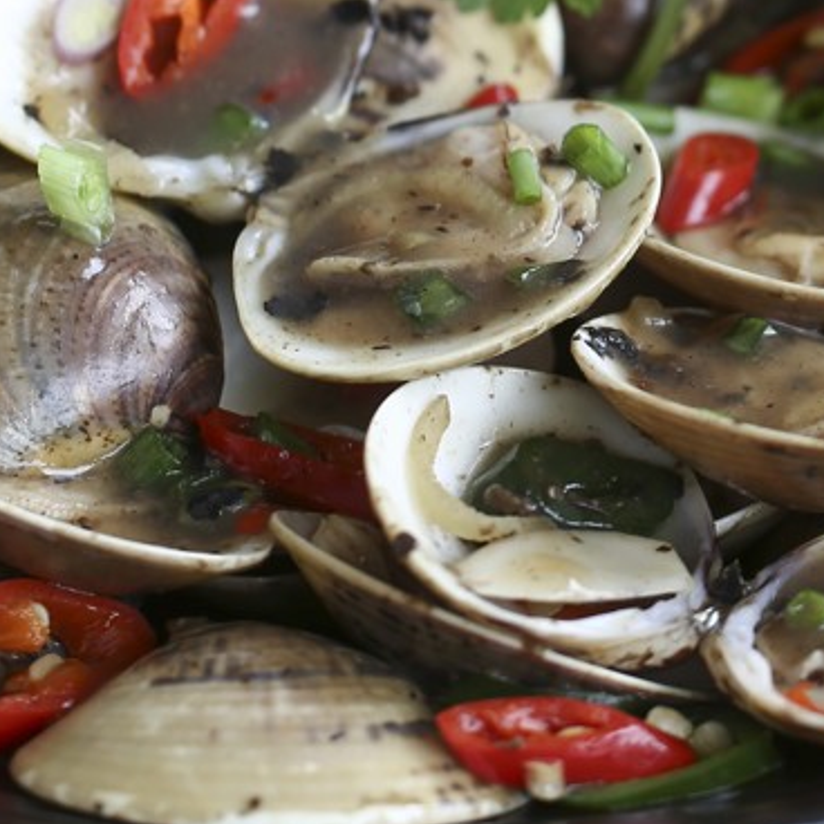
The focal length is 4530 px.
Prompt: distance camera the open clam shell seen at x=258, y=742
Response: Approx. 35.2 centimetres.

